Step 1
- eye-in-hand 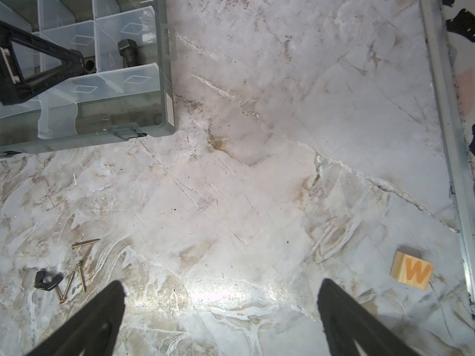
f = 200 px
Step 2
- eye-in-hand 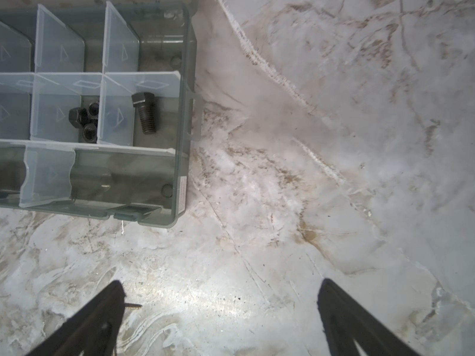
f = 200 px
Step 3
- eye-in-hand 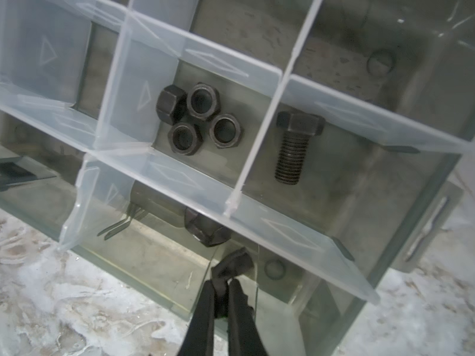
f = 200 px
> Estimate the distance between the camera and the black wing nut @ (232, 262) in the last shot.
~10 cm.
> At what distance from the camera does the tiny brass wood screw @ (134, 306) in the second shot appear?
~23 cm.
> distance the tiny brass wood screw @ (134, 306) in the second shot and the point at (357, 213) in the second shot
~27 cm.
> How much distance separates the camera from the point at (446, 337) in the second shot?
~21 cm.
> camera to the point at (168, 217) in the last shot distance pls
~16 cm.
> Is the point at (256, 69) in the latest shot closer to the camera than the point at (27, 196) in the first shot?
Yes.
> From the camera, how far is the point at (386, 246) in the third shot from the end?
~25 cm.
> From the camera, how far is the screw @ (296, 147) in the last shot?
~12 cm.
